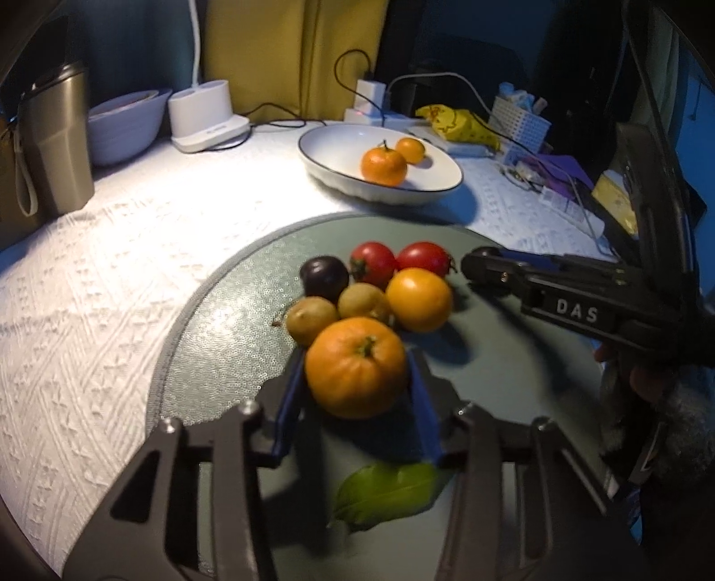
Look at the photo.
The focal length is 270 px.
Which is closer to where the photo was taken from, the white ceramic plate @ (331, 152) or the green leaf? The green leaf.
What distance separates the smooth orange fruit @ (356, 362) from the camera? 9.5 cm.
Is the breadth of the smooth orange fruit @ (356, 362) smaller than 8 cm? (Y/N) Y.
